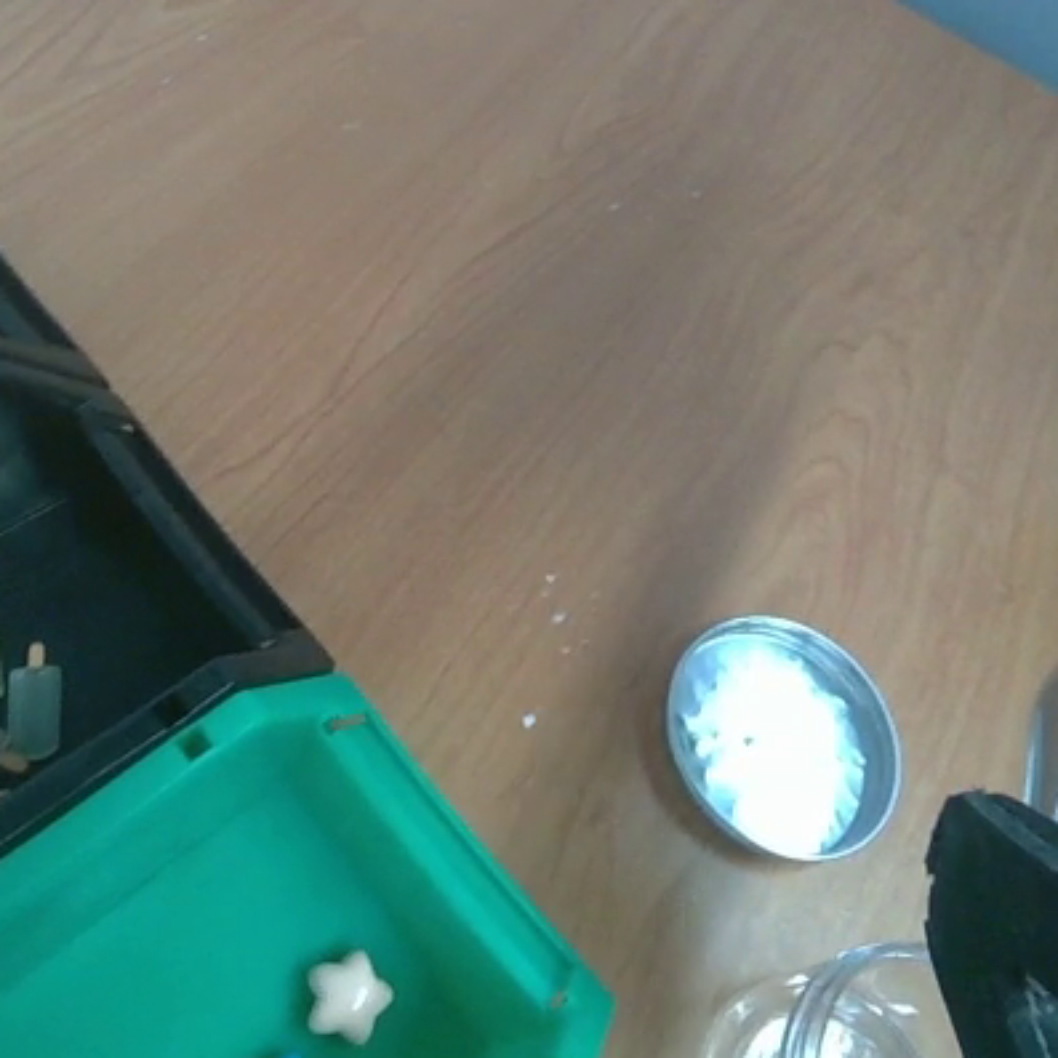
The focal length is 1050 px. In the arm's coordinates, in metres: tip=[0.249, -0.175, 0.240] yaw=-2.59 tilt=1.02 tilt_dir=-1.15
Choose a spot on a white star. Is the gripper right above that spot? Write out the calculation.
White star: at (353, 998)
Spot straight below the gripper: (272, 1048)
Error right in the image ≈ 0.020 m
Error up in the image ≈ 0.012 m
Image right, in the arm's axes = (cos(yaw), sin(yaw)) = (cos(-2.59), sin(-2.59)) = (-0.852, -0.524)
Image up, in the arm's axes = (-sin(yaw), cos(yaw)) = (0.524, -0.852)
Move = error right × image right + error up × image up = 0.020 × (-0.852, -0.524) + 0.012 × (0.524, -0.852) = (-0.011, -0.021) m
Goal = tip + move = (0.249, -0.175) + (-0.011, -0.021) = (0.238, -0.196) m
Distance to move = √((-0.011)² + (-0.021)²) = 0.024 m
Lined up (within 0.02 m)? 0.024 ≥ 0.02, so no
